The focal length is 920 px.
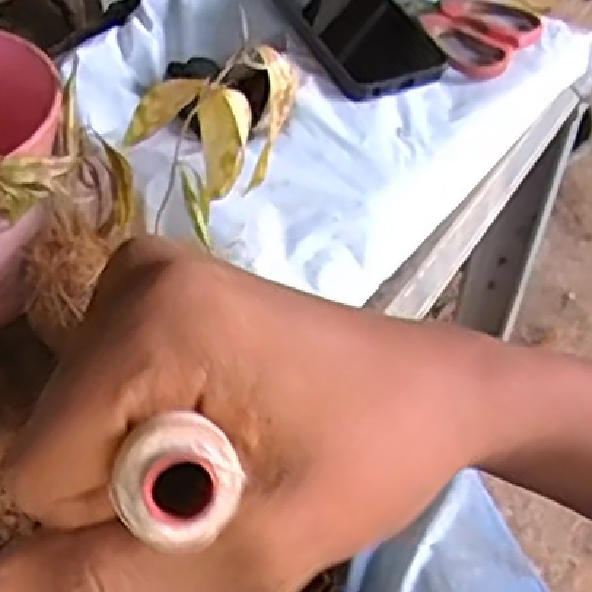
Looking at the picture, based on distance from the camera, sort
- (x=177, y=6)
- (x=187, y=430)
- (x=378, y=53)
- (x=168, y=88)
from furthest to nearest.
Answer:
(x=177, y=6) → (x=378, y=53) → (x=168, y=88) → (x=187, y=430)

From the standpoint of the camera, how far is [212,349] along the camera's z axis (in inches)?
6.77

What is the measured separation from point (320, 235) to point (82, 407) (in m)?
0.44

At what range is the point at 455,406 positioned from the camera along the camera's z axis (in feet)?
0.70

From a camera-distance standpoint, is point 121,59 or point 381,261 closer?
point 381,261

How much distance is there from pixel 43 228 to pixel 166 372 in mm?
391

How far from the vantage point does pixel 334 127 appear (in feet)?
2.09

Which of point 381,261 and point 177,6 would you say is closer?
point 381,261

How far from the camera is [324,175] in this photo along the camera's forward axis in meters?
0.62

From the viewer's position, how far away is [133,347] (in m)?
0.17

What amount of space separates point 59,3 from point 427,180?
80.9cm

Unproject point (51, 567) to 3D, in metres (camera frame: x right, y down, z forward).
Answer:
(-0.047, 0.052, 0.174)

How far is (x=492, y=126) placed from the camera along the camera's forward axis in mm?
703

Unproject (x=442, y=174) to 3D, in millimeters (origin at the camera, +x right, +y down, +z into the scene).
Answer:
(104, -87, 663)

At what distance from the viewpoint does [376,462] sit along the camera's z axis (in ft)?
0.63

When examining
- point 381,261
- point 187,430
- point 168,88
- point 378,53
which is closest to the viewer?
point 187,430

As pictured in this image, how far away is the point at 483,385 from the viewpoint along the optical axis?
0.729 ft

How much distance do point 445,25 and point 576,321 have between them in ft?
2.46

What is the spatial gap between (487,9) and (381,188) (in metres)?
0.23

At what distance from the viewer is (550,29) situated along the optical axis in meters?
0.74

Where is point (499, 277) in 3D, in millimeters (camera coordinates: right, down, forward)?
(260, -24, 1194)

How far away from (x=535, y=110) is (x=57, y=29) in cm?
78.1

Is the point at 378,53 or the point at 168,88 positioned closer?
the point at 168,88
